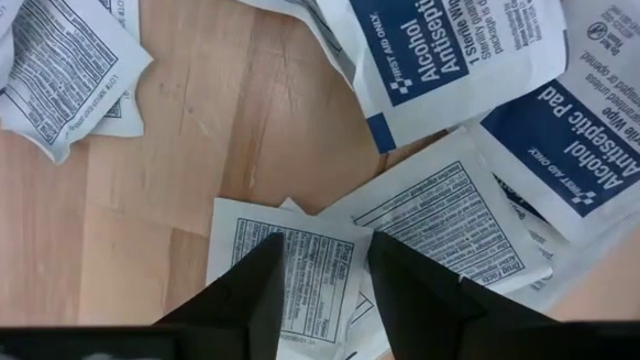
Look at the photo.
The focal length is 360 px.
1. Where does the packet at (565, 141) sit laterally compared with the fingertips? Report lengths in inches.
For the packet at (565, 141): 2.3 in right.
